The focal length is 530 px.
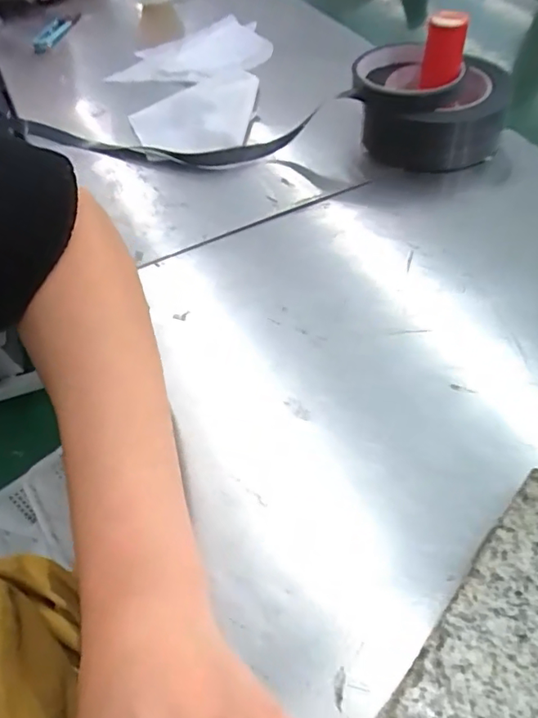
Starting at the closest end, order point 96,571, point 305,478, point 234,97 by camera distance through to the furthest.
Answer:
point 96,571 → point 234,97 → point 305,478

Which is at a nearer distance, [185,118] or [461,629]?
[461,629]

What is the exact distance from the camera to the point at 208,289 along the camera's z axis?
56.3 centimetres

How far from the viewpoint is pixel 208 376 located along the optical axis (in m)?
0.650

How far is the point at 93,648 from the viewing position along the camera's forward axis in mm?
186

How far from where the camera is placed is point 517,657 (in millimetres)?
214

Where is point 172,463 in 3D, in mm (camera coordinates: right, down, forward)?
(-43, 46, 236)

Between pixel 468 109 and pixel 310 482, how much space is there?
45.5 centimetres

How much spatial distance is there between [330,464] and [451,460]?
0.478ft

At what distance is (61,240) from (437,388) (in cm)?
44.0

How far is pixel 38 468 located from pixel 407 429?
2.486 feet

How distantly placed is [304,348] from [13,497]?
0.730m

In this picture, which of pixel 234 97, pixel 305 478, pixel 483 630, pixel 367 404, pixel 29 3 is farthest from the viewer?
pixel 29 3

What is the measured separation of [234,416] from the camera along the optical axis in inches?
26.63

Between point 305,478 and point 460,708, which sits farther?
point 305,478

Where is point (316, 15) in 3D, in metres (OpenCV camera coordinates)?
(0.061, -0.445, 0.689)

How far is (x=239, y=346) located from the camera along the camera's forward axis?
61.8cm

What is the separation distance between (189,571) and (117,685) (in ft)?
0.159

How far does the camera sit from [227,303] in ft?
1.894

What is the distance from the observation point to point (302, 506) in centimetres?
69.4

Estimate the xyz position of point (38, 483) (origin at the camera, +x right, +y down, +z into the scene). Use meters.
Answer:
(-0.451, 0.244, 1.039)

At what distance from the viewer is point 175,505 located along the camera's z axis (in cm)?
22.5

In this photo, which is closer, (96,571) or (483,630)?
(96,571)
